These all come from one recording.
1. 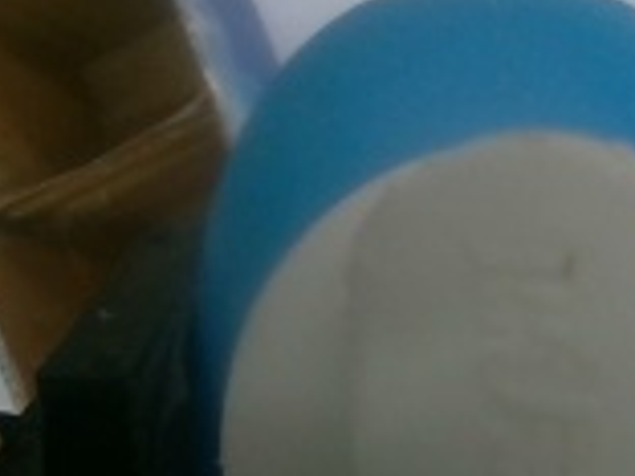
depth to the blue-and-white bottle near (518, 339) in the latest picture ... 6 cm
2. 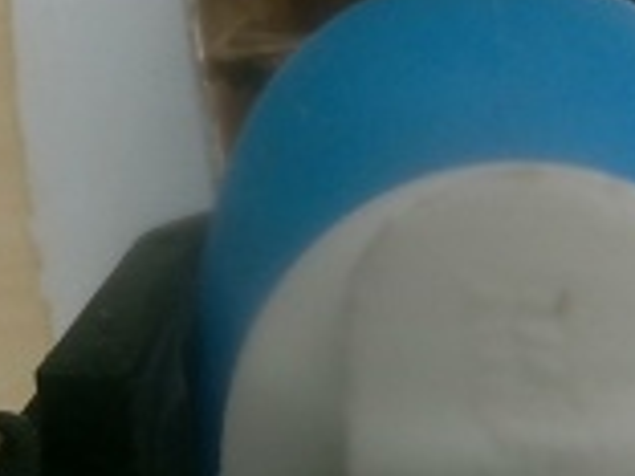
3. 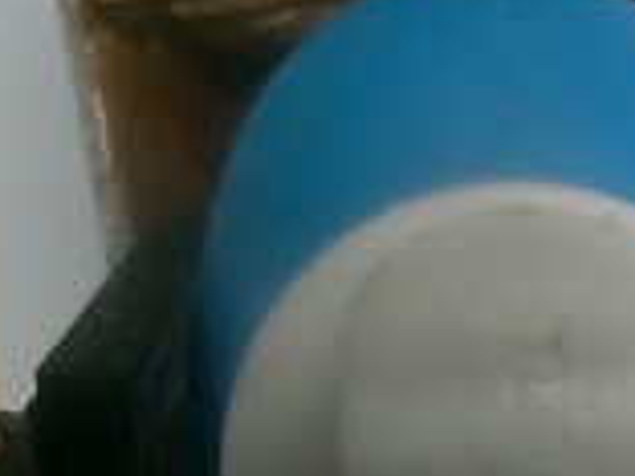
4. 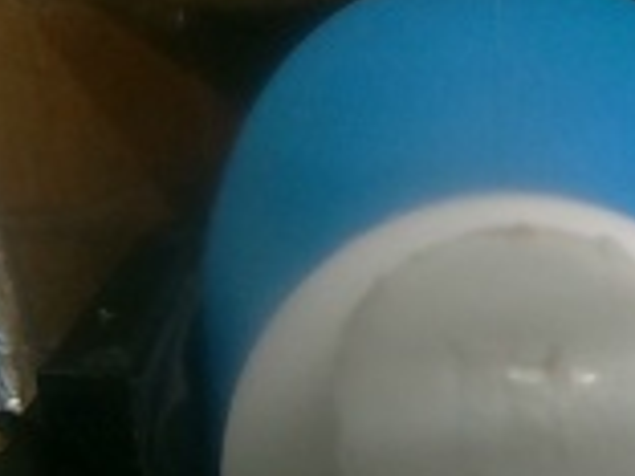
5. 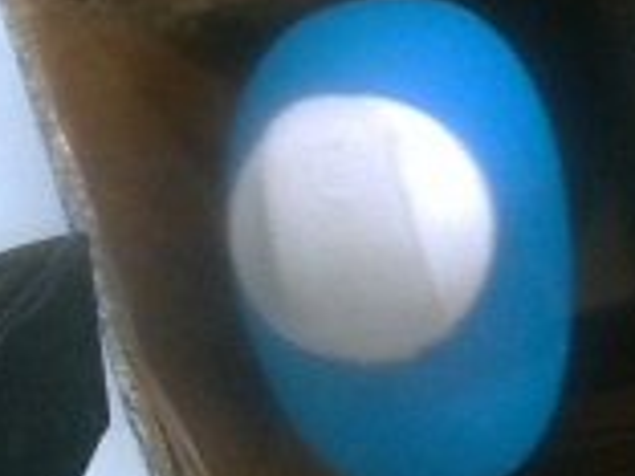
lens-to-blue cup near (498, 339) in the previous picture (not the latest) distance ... 6 cm
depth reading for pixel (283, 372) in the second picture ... 7 cm
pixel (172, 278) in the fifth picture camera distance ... 16 cm
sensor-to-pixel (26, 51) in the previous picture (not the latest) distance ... 11 cm
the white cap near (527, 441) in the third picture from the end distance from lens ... 6 cm
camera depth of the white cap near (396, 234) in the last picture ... 10 cm
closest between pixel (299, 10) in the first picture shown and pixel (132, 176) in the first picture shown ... pixel (132, 176) in the first picture shown
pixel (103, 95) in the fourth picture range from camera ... 13 cm
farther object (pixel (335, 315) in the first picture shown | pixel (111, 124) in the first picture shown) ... pixel (111, 124) in the first picture shown
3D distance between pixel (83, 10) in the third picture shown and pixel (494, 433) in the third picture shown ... 11 cm
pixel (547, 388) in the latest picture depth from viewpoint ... 14 cm
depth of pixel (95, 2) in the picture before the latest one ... 13 cm
